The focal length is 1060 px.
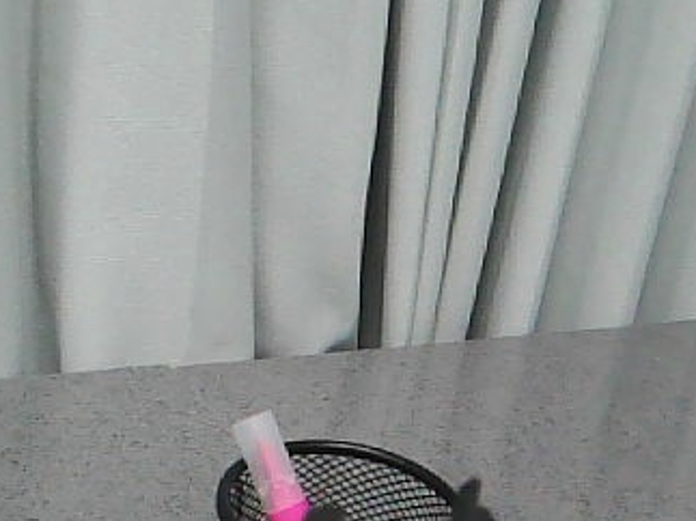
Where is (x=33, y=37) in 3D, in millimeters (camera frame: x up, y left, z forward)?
(125, 176, 613)

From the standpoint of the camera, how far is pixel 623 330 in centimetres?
90.0

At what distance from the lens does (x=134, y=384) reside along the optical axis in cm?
65.3

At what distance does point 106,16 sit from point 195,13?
0.05m

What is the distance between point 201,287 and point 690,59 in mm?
446

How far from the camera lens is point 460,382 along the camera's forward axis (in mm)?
737

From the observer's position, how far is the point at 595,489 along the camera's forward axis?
619mm

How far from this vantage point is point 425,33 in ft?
2.39

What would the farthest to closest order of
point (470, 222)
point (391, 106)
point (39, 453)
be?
1. point (470, 222)
2. point (391, 106)
3. point (39, 453)

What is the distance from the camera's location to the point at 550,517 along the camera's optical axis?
0.58m

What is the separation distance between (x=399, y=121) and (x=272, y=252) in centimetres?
12.9

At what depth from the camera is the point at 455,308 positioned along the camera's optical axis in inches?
32.89

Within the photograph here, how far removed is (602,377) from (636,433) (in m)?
0.09

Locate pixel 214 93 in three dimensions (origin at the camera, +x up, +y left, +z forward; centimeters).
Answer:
(9.8, 7.8, 62.8)

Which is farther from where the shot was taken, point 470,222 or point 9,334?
point 470,222

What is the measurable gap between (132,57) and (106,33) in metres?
0.02

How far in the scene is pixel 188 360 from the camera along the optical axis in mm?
690

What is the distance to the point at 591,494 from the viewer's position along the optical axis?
612 mm

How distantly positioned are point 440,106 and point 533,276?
174mm

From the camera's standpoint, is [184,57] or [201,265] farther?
[201,265]

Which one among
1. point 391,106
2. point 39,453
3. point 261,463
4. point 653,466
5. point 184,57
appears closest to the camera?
point 261,463

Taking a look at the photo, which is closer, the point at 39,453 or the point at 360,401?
the point at 39,453

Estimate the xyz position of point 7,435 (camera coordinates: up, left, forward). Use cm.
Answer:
(-9.3, 17.9, 57.3)
